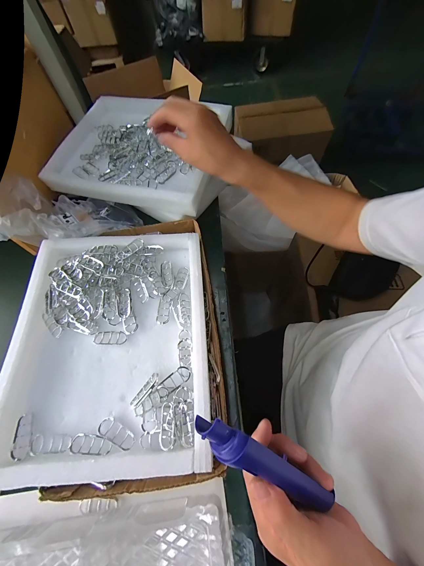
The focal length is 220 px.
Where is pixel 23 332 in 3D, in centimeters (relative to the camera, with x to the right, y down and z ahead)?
(-28.2, 7.3, 33.4)

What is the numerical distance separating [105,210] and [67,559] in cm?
52.7

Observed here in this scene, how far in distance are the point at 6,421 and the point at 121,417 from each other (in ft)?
0.461

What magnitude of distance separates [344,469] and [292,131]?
1691 mm

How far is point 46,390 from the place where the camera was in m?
0.318

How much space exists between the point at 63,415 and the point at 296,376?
0.401 m

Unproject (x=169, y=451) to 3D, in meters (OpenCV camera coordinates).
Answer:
(-0.052, 0.205, 0.272)

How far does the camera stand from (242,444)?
6.65 inches

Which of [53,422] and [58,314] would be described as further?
[58,314]

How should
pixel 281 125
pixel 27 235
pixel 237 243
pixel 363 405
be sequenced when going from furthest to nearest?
pixel 281 125 → pixel 237 243 → pixel 27 235 → pixel 363 405

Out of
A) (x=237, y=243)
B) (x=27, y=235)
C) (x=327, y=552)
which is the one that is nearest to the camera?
(x=327, y=552)

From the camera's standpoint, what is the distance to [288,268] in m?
0.870

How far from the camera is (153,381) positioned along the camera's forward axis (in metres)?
0.306

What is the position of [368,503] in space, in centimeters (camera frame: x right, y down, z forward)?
(18.8, 26.6, 26.9)

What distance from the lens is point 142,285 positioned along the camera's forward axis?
1.261 ft

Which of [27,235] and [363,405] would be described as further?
[27,235]

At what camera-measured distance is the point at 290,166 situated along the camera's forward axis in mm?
1046

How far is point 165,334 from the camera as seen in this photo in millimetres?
354

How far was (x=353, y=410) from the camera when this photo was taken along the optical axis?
0.948ft

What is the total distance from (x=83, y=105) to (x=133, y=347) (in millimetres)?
654

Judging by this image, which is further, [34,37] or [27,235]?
[34,37]

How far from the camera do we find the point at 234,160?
328 millimetres

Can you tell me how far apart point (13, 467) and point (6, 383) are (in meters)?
0.099
